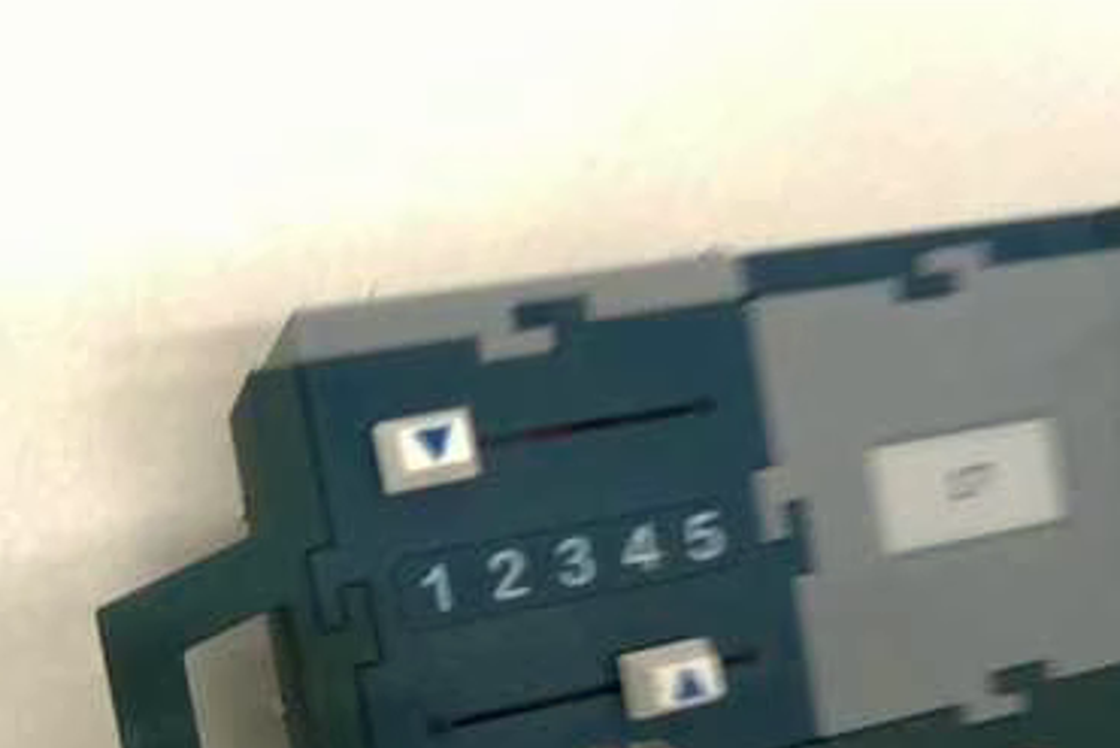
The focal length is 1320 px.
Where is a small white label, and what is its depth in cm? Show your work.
Position in the image: (970, 486)
Edges: (957, 434), (978, 538)
Size in the image = √((978 - 957)² + (538 - 434)²) = 106 px
Physical size ≈ 2.5 cm
Depth = focal length · physical size / size in the image = 1320 · 2.5 / 106 = 31.1 cm
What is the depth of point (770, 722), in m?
0.29
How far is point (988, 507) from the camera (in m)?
0.30
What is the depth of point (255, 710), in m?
0.32
